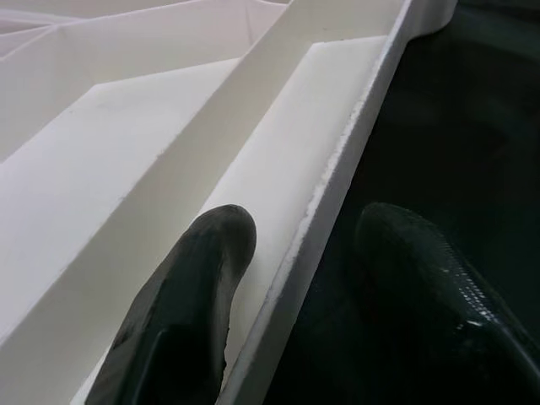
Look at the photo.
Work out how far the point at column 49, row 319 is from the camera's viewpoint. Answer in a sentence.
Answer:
It's about 8.8 centimetres away.
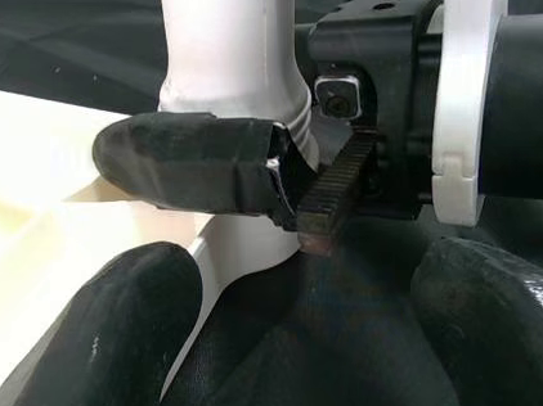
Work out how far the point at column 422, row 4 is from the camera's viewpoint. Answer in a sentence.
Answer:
It's about 13.2 centimetres away.
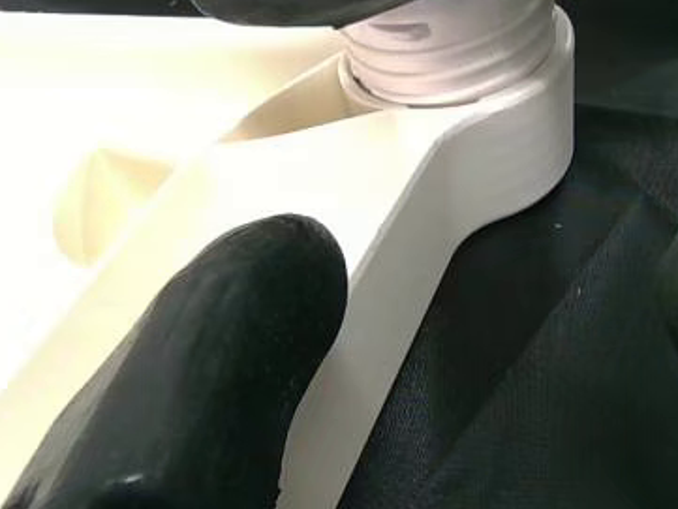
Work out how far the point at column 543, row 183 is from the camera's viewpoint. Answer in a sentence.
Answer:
It's about 17.8 centimetres away.
